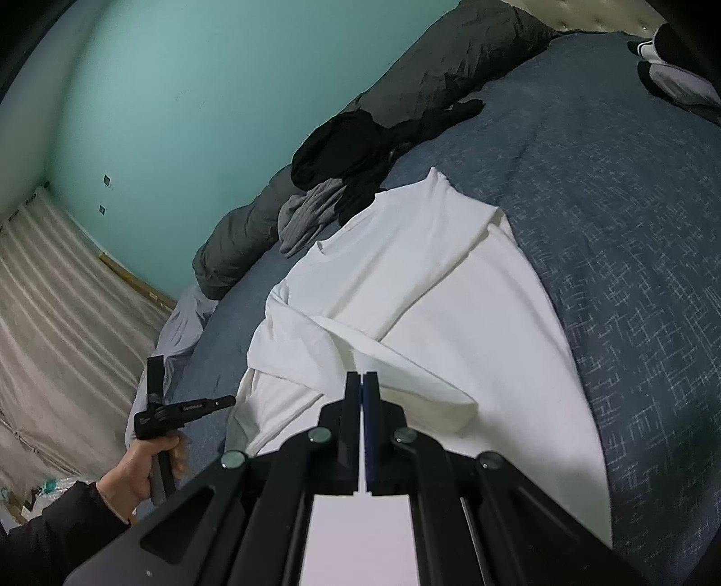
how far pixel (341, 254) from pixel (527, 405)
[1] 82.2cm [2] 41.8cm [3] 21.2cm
2
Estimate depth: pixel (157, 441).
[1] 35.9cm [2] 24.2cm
2
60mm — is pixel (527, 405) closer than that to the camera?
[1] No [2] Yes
1
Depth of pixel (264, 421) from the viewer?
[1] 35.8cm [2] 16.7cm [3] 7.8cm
1
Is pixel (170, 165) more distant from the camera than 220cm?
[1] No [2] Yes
1
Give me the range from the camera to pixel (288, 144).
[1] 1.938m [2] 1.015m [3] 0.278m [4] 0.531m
2
